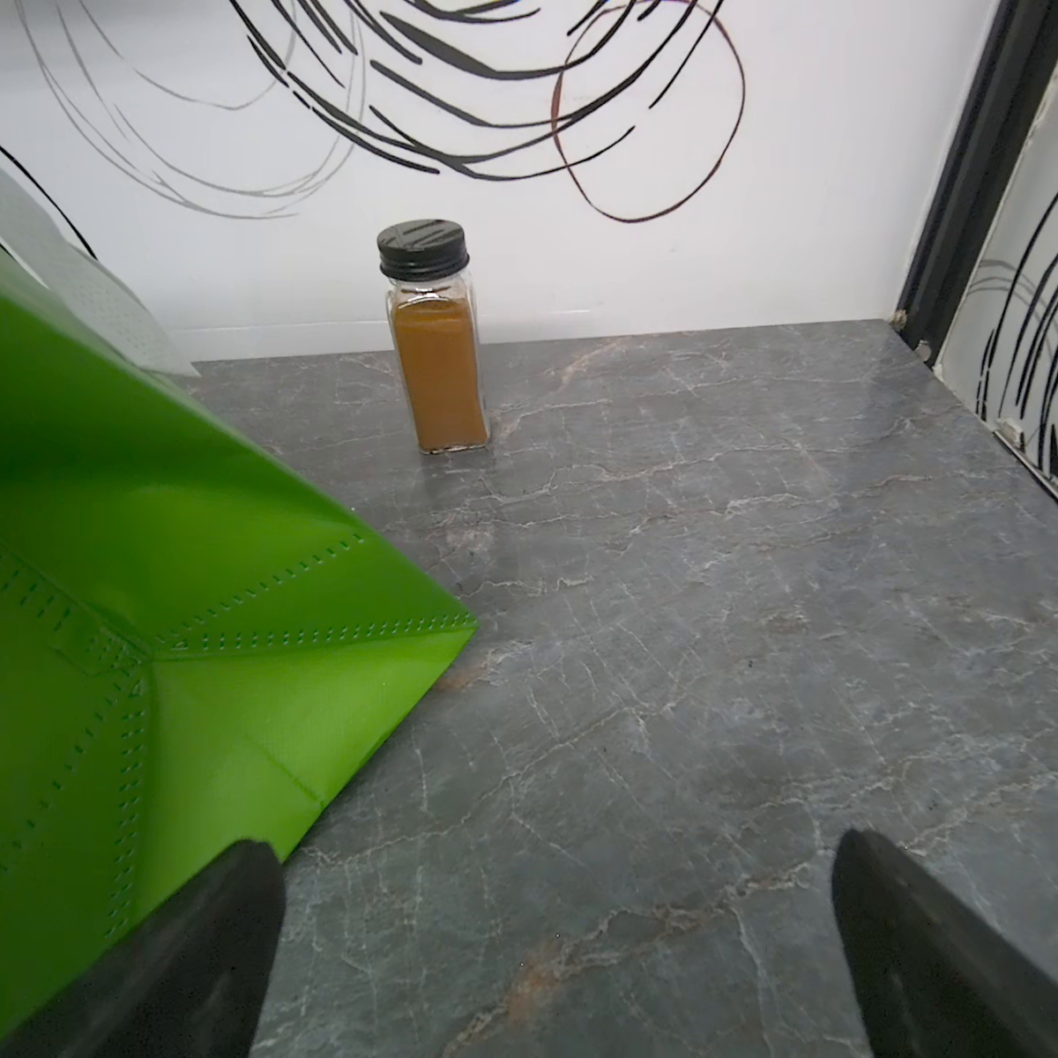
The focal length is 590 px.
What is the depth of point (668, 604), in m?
0.256
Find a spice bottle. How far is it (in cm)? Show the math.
Pixel: (423, 248)
Endpoints: (393, 341), (475, 329)
Size in pixels = sqrt((475 - 393)^2 + (341 - 329)^2) = 83 px
True size: about 4.1 cm
Distance from the camera = focal length * true size / size in pixels = 590 * 4.1 / 83 = 29.1 cm
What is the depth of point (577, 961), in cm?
16.7
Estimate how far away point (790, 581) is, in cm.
26.1
